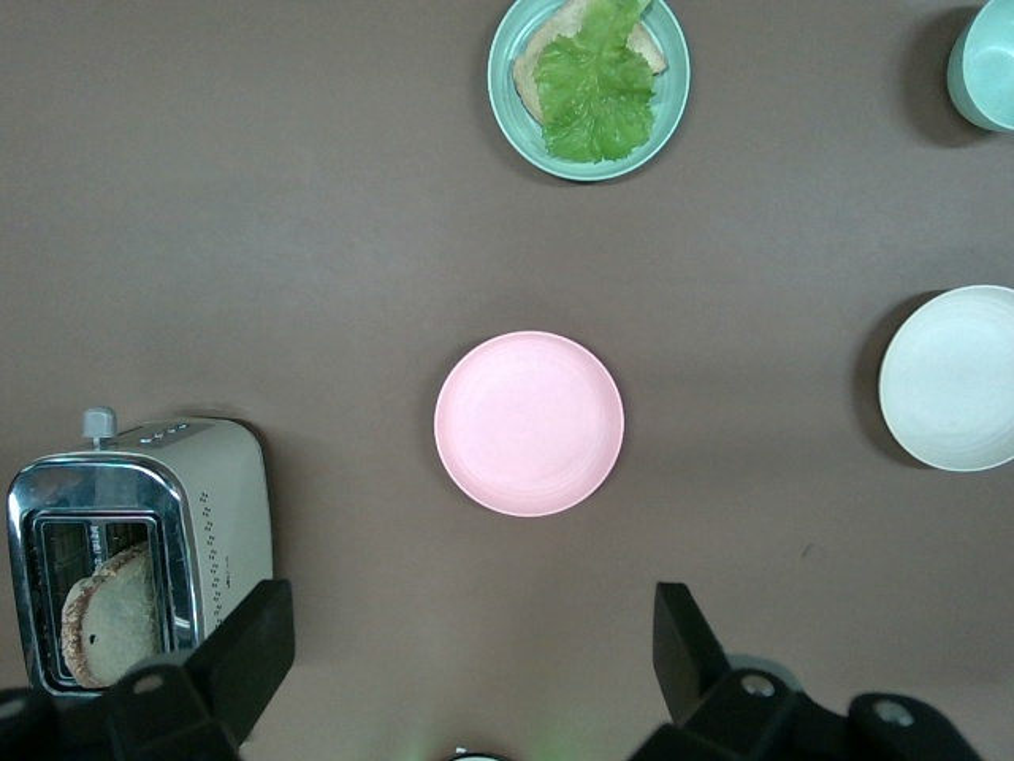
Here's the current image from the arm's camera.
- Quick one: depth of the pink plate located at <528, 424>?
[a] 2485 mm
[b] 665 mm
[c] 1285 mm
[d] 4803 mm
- [b]
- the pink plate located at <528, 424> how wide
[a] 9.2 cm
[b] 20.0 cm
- [b]
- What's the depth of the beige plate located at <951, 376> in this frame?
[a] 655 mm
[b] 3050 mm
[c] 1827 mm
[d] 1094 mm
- [a]
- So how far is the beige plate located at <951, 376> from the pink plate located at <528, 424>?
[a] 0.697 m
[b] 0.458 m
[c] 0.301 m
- [b]
